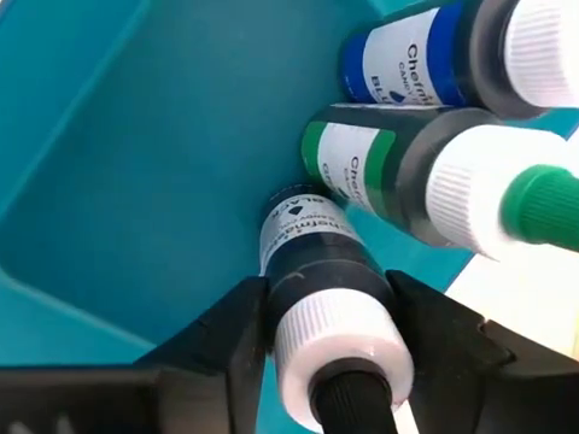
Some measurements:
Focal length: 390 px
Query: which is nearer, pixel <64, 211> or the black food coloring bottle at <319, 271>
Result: the black food coloring bottle at <319, 271>
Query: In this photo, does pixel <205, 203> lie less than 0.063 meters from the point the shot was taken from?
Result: no
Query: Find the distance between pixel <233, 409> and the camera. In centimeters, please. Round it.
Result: 6 centimeters
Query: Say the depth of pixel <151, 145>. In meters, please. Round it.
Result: 0.13 meters
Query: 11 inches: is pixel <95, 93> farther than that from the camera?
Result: no
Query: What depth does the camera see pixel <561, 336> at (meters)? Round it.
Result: 0.22 meters
